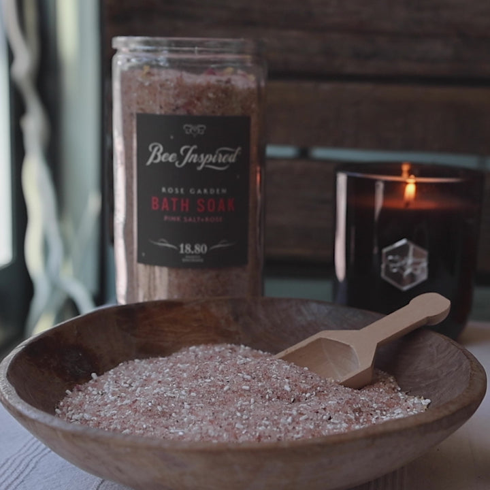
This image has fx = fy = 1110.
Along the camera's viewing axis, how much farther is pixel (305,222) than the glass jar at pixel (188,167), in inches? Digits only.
6.7
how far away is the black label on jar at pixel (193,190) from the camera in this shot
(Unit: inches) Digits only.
24.0
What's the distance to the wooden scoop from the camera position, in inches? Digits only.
20.6
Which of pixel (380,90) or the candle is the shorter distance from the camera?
candle
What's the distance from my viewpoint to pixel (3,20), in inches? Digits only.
28.5
